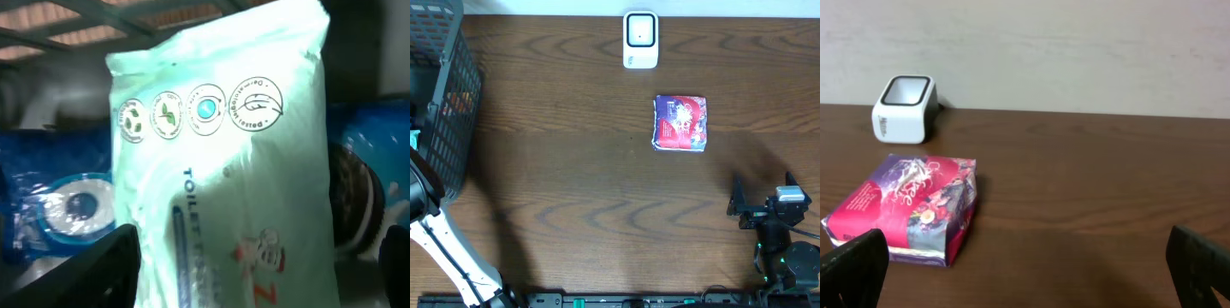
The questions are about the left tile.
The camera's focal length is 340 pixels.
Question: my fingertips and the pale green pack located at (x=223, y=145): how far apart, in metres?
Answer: Something like 0.031 metres.

